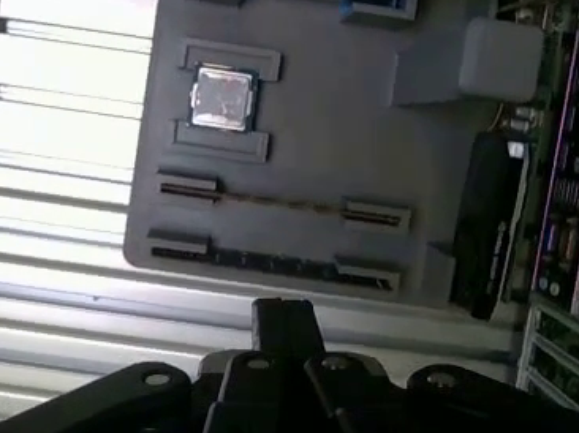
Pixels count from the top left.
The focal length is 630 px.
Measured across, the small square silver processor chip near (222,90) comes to 1.4 in.
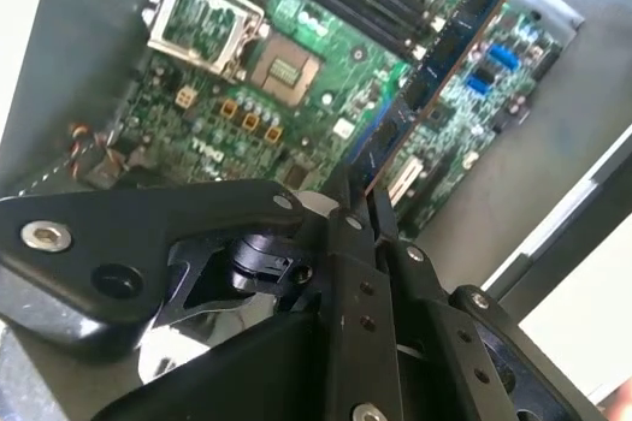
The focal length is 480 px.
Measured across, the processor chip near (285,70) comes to 1.6 in.
